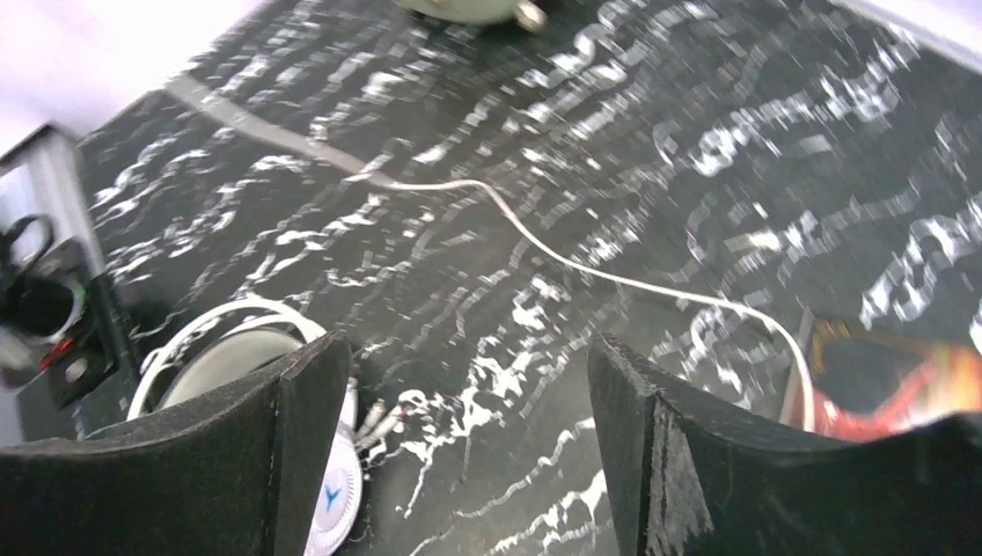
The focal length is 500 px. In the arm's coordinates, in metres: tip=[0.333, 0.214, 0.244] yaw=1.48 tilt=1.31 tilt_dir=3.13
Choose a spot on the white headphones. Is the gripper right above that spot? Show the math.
White headphones: pixel (254, 344)
Spot straight below the gripper: (567, 439)
Error right in the picture ≈ -0.250 m
Error up in the picture ≈ 0.082 m
Picture right, in the arm's axes = (cos(yaw), sin(yaw)) = (cos(1.48), sin(1.48)) = (0.091, 0.996)
Picture up, in the arm's axes = (-sin(yaw), cos(yaw)) = (-0.996, 0.091)
Move = error right * picture right + error up * picture up = -0.250 * (0.091, 0.996) + 0.082 * (-0.996, 0.091) = (-0.104, -0.242) m
Target = tip + move = (0.333, 0.214) + (-0.104, -0.242) = (0.229, -0.028) m
Length of the move = sqrt((-0.104)^2 + (-0.242)^2) = 0.263 m
Lined up (within 0.02 m)? 0.263 >= 0.02, so no
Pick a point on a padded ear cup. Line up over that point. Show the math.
Padded ear cup: pixel (338, 497)
Spot straight below the gripper: (567, 439)
Error right in the picture ≈ -0.149 m
Error up in the picture ≈ -0.037 m
Picture right, in the arm's axes = (cos(yaw), sin(yaw)) = (cos(1.48), sin(1.48)) = (0.091, 0.996)
Picture up, in the arm's axes = (-sin(yaw), cos(yaw)) = (-0.996, 0.091)
Move = error right * picture right + error up * picture up = -0.149 * (0.091, 0.996) + (-0.037) * (-0.996, 0.091) = (0.023, -0.152) m
Target = tip + move = (0.333, 0.214) + (0.023, -0.152) = (0.356, 0.062) m
Length of the move = sqrt(0.023^2 + (-0.152)^2) = 0.154 m
Lined up before the move (within 0.02 m)? 0.154 >= 0.02, so no
